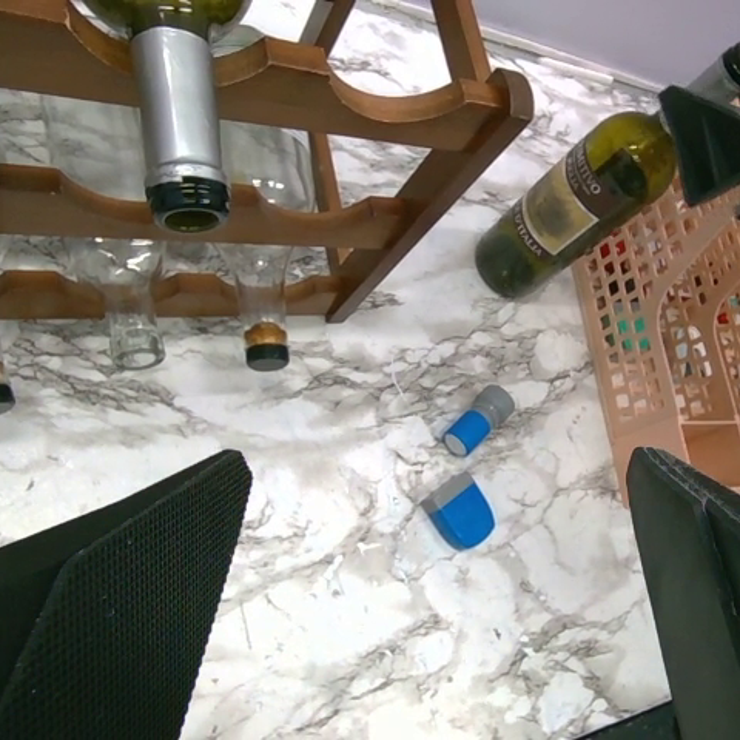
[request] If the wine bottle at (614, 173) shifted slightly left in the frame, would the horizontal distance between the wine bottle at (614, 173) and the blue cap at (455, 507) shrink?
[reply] Yes.
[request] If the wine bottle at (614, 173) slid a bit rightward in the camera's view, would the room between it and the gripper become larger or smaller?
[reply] Larger.
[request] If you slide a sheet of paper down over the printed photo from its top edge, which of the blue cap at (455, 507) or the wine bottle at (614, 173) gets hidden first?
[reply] The wine bottle.
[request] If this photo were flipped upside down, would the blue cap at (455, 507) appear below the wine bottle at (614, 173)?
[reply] No.
